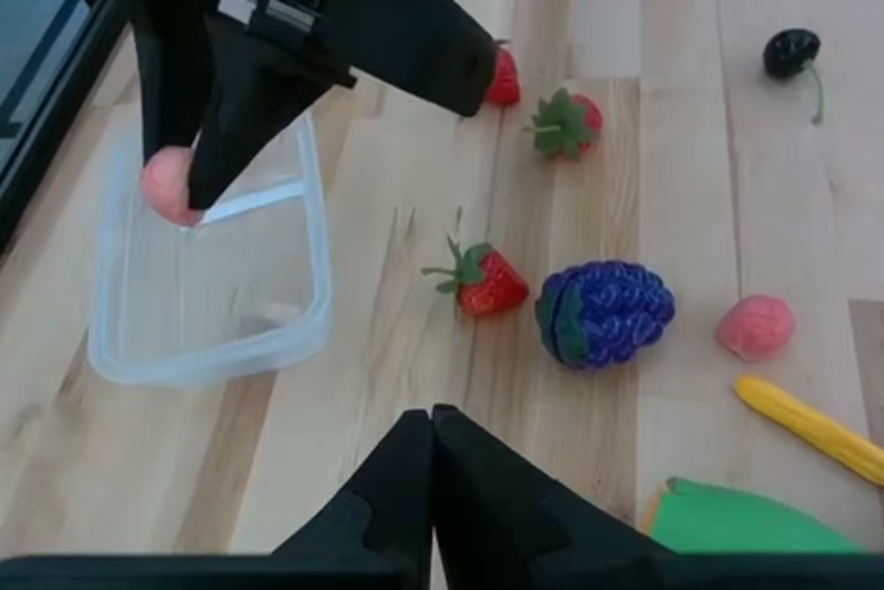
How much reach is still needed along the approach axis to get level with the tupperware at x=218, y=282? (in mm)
248 mm

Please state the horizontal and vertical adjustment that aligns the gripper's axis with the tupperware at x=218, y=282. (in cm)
left: 9.9 cm, down: 4.2 cm

